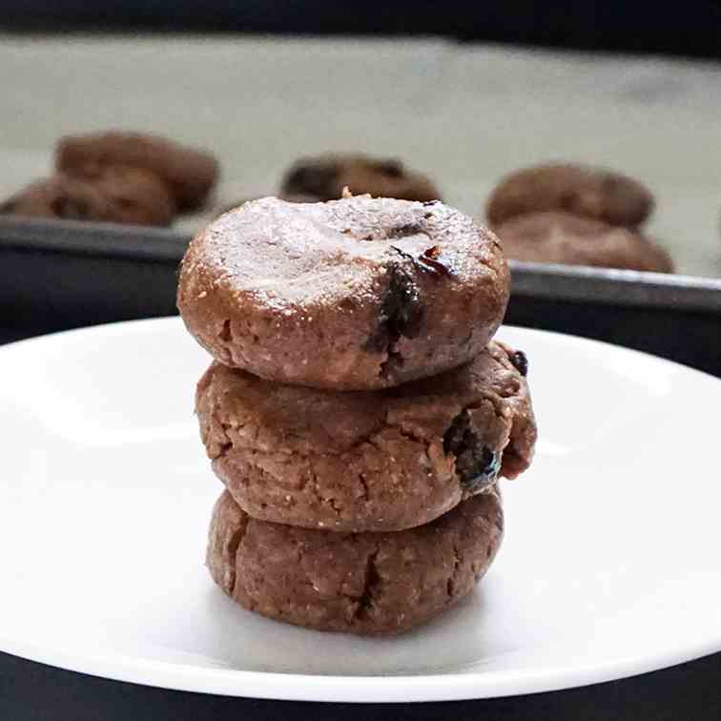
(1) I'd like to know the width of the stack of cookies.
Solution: 52 mm.
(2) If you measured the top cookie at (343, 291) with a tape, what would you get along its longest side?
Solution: 51 mm.
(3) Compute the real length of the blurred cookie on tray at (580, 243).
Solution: 44 mm.
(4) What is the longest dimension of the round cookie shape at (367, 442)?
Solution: 52 mm.
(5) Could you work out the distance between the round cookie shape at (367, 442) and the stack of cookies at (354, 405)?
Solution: 7 mm.
